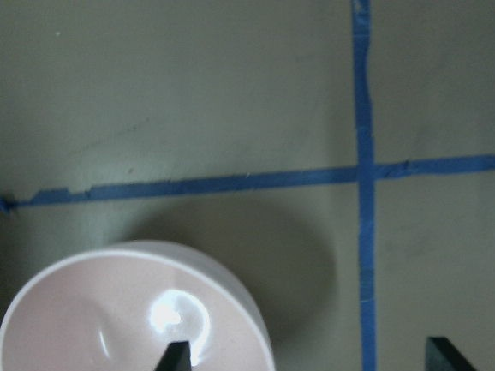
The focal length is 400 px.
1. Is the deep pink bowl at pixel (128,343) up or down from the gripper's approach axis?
down
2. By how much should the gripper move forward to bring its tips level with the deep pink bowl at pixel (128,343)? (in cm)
approx. 10.9 cm
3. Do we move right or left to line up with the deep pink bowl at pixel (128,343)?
left
